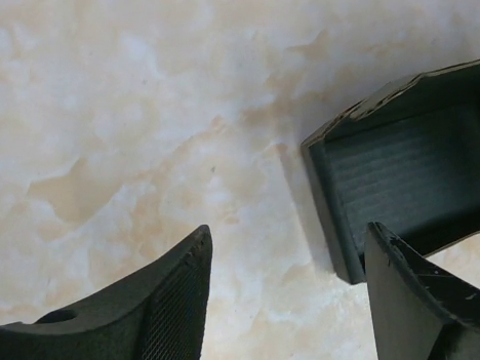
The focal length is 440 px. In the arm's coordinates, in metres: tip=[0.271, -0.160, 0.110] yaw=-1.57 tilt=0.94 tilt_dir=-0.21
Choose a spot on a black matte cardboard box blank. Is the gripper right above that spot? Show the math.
Black matte cardboard box blank: pixel (421, 160)
Going straight down, the gripper lands at: (241, 219)
Offset right in the image ≈ 0.110 m
Offset up in the image ≈ 0.035 m
Image right, in the arm's axes = (cos(yaw), sin(yaw)) = (cos(-1.57), sin(-1.57)) = (0.001, -1.000)
Image up, in the arm's axes = (-sin(yaw), cos(yaw)) = (1.000, 0.001)
Move = offset right · image right + offset up · image up = 0.110 · (0.001, -1.000) + 0.035 · (1.000, 0.001) = (0.035, -0.110) m
Goal = tip + move = (0.271, -0.160) + (0.035, -0.110) = (0.306, -0.270) m
Length of the move = √(0.035² + (-0.110)²) = 0.115 m
Lined up (within 0.02 m)? 0.115 ≥ 0.02, so no
